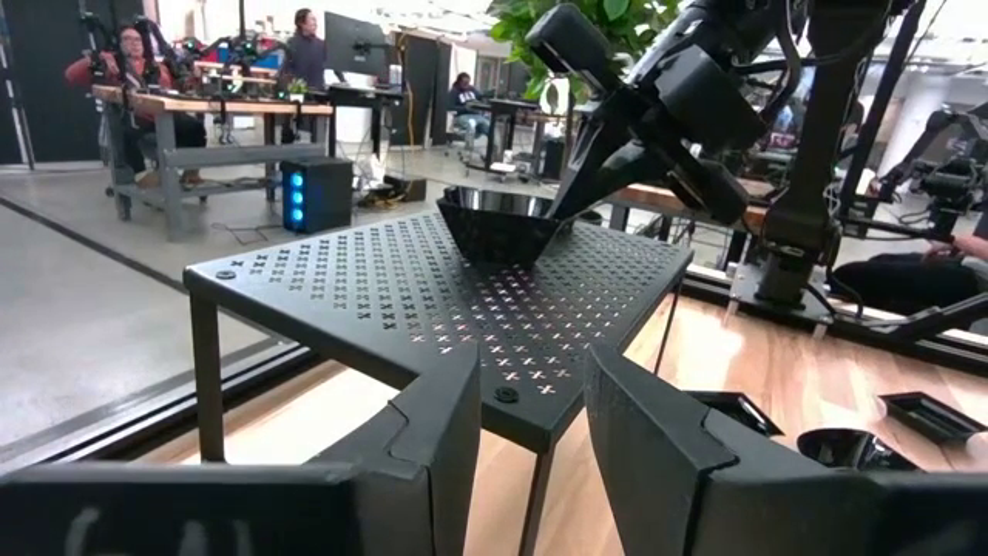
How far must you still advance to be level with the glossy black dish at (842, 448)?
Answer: 228 mm
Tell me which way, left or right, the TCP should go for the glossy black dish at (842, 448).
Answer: right
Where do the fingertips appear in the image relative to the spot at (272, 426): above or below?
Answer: above
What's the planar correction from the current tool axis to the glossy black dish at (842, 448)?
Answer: right 262 mm, down 201 mm
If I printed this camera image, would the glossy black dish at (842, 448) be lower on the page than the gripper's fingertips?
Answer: yes
